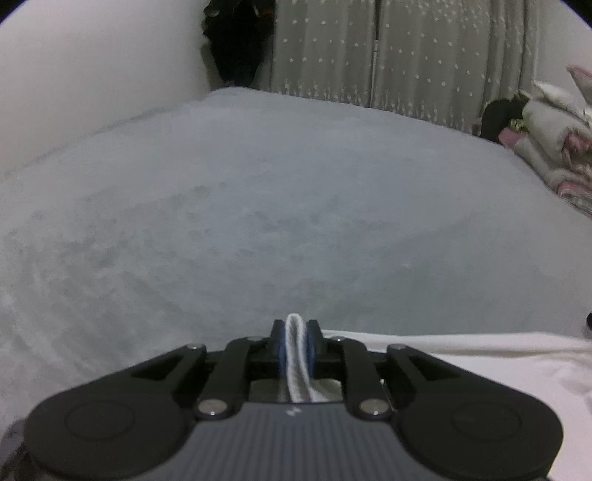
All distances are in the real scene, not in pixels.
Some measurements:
Operator: Straight-line distance, the spot at pixel x=409, y=164 to the spot at pixel x=322, y=318?
Robot: About 38.3 cm
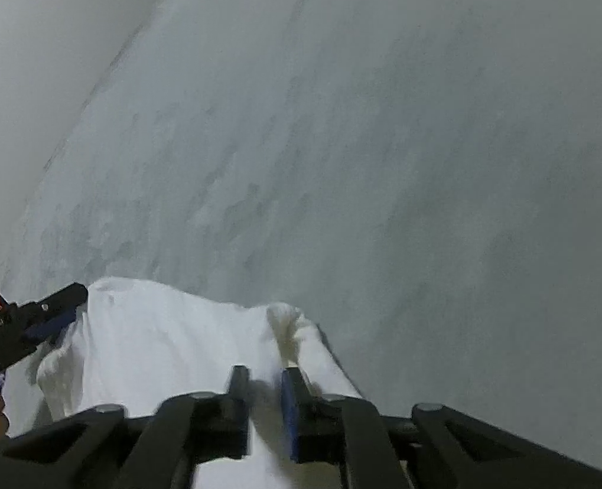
Operator: Straight-line distance, the spot at pixel x=546, y=144 to the spot at pixel x=163, y=238?
Robot: About 26.9 cm
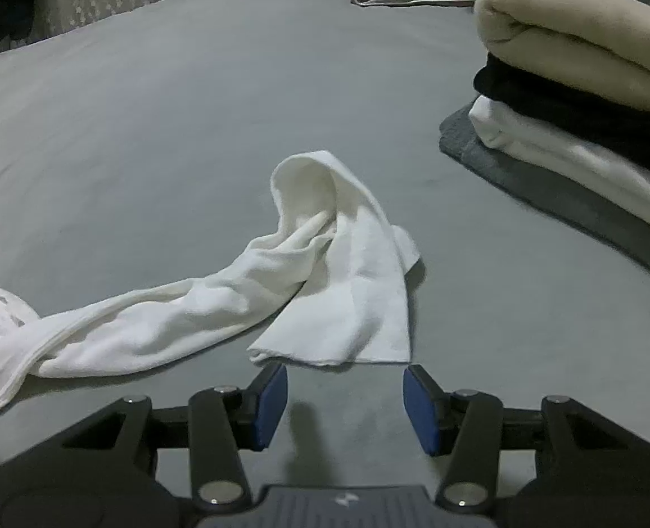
Operator: Straight-line distance, the spot at pixel x=126, y=263 to the spot at pixel x=53, y=43?
Robot: About 128.0 cm
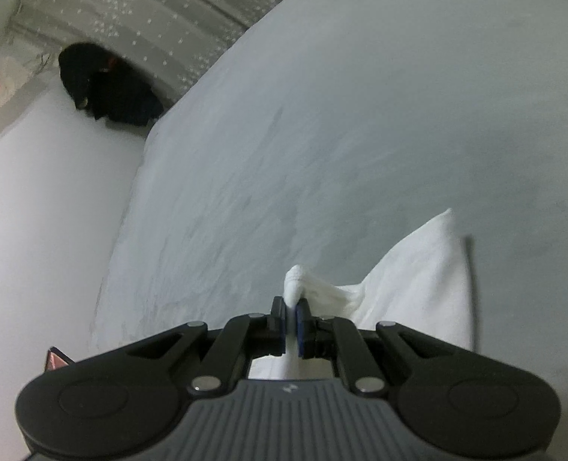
Operator: Straight-line distance, the spot at pixel x=219, y=210 to the spot at pixel x=376, y=225?
Robot: About 25.5 cm
